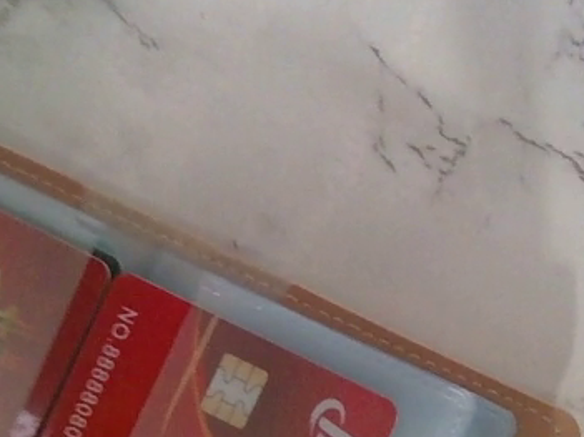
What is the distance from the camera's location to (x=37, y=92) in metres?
0.133

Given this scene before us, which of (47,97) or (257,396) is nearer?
(257,396)

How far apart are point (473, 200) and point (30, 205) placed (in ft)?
0.265

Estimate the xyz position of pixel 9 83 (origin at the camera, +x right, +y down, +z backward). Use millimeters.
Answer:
(-55, -26, -133)

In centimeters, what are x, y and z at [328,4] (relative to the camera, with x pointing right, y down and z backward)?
(0.7, -4.1, -12.8)

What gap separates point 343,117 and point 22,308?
0.067m

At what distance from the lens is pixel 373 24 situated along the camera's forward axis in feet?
0.414

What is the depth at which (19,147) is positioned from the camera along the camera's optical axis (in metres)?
0.132

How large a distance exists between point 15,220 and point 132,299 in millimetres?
25

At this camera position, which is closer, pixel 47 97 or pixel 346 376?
pixel 346 376

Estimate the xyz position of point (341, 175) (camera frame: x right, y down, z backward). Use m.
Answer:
(0.010, -0.008, -0.124)

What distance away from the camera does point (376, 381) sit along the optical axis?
0.356 ft

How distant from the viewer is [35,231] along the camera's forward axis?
116mm

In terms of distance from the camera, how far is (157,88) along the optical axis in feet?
0.426

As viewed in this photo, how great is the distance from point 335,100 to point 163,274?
0.149 ft

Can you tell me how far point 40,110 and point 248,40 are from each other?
4.3 cm

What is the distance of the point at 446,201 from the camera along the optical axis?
121 mm

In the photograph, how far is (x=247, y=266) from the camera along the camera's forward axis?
12.4 centimetres

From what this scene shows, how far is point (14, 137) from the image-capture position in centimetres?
13.2

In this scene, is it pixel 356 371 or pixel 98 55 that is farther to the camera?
pixel 98 55
